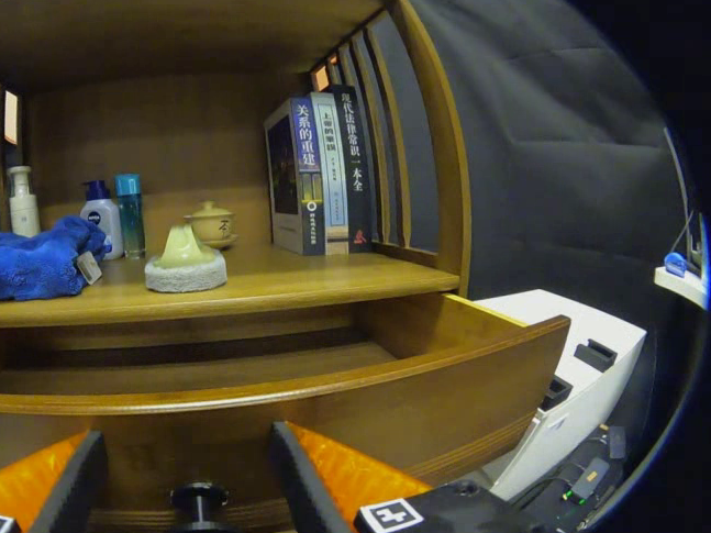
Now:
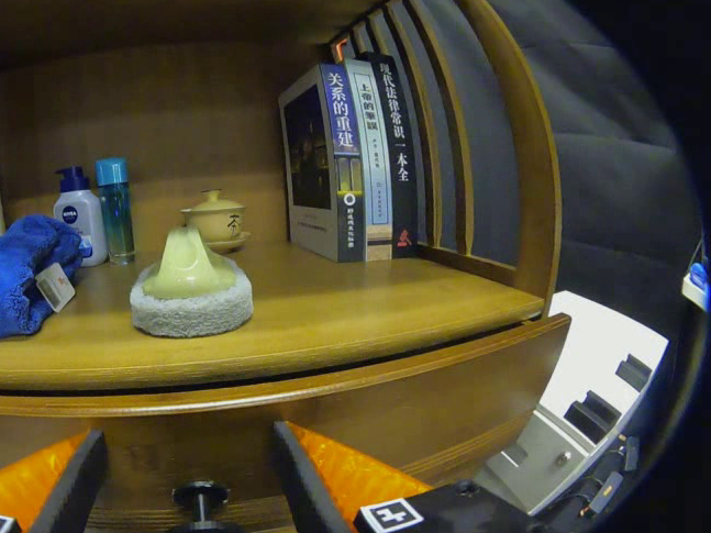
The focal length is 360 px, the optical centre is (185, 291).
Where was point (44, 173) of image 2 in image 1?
[71, 184]
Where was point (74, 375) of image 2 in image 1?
[109, 312]
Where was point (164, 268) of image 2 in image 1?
[166, 251]
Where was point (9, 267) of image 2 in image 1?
[62, 248]
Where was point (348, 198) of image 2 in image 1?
[311, 205]
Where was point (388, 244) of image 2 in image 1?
[345, 241]
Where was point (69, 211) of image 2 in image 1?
[94, 215]
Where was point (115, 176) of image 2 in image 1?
[131, 188]
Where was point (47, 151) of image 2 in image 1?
[73, 165]
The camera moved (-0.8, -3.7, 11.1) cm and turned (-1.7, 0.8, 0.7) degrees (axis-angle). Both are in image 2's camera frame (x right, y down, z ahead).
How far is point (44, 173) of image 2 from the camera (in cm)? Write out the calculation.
Same point in image 1: (71, 184)
Lens distortion: too large to triangulate
Estimated depth ≈ 47.4 cm
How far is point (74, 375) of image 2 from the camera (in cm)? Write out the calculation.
Same point in image 1: (109, 312)
Lens distortion: too large to triangulate
Estimated depth ≈ 17.1 cm
